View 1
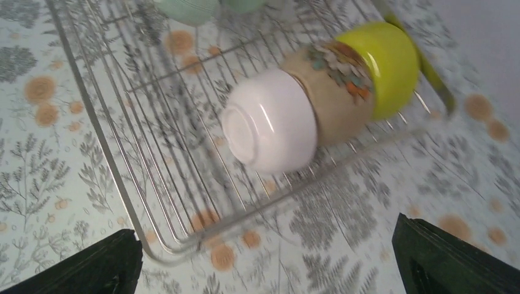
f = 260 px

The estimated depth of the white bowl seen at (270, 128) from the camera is twenty-three centimetres.
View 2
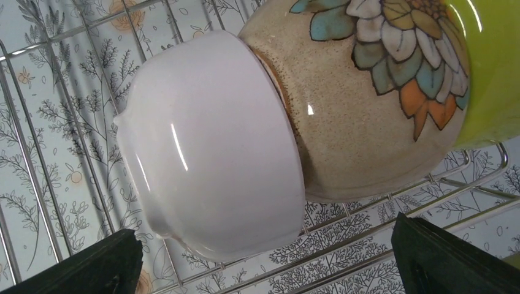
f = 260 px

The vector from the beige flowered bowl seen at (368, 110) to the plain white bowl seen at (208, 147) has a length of five centimetres.
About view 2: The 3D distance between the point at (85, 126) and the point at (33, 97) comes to five centimetres.
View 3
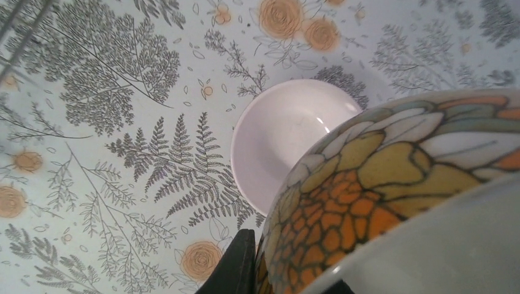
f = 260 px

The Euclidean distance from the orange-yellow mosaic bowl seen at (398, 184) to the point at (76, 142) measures twenty-five centimetres.
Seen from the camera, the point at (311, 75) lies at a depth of twenty-five centimetres.
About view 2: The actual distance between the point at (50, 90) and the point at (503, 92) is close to twenty-nine centimetres.
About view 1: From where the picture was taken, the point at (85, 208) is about thirty-two centimetres away.
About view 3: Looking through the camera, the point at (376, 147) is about six centimetres away.
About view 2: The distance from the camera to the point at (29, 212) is twenty centimetres.
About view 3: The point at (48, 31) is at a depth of twenty-one centimetres.
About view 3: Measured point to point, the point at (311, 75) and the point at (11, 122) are twenty-six centimetres apart.
